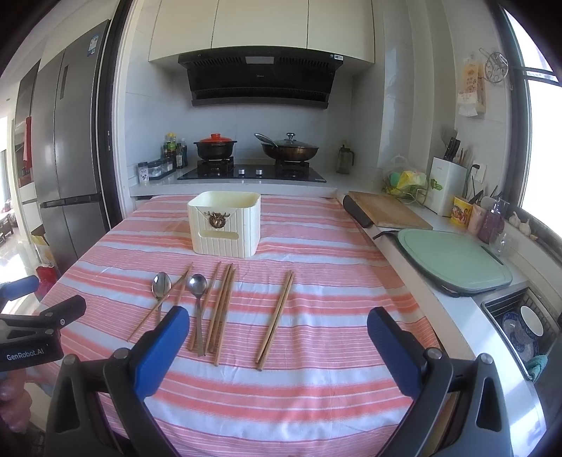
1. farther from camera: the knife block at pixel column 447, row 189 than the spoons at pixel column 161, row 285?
yes
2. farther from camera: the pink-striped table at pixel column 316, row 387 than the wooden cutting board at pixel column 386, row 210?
no
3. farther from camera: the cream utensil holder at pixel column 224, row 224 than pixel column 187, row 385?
yes
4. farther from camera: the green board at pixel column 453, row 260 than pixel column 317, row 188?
no
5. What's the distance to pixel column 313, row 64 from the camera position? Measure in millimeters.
Roughly 896 millimeters from the viewpoint.
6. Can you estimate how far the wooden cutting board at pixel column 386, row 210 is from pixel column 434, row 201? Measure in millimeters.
Just about 378 millimeters.
